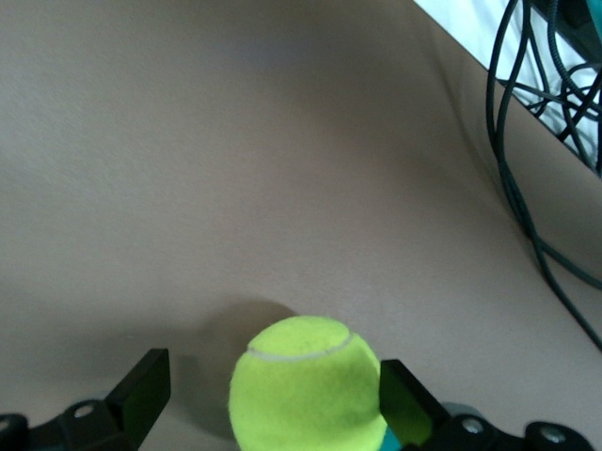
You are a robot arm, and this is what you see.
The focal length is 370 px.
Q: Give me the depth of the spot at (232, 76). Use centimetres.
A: 18.3 cm
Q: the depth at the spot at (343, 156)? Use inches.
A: 8.0 in
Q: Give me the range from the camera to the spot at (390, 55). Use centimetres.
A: 22.0 cm
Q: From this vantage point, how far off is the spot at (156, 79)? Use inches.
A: 6.7 in
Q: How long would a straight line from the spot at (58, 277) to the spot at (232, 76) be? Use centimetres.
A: 12.2 cm
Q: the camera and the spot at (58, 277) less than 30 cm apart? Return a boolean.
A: true
